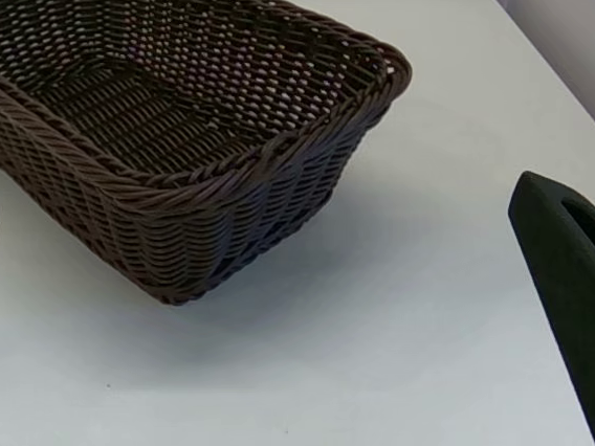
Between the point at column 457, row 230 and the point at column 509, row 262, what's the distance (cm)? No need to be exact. Around 4 centimeters.
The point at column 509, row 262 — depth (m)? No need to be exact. Around 0.41 meters.
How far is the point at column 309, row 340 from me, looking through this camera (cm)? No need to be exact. Around 35 centimeters.
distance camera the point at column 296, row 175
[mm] Around 344 millimeters.
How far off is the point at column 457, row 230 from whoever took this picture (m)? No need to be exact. Around 0.43 meters.
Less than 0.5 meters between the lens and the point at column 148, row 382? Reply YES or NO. YES.
